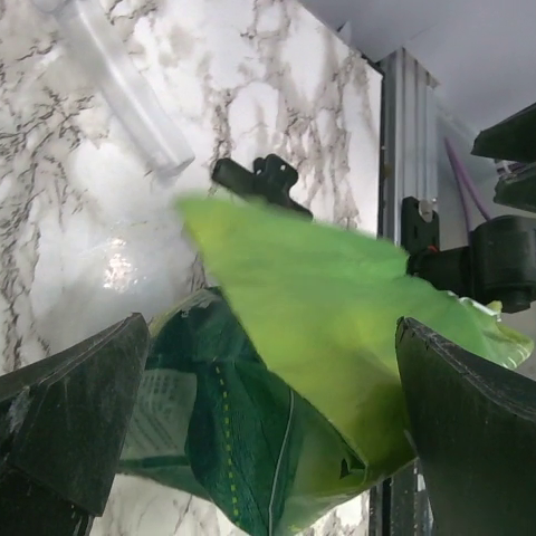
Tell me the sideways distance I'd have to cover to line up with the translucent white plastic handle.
11.2 centimetres left, roughly.
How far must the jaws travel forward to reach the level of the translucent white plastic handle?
19.9 centimetres from the fingertips.
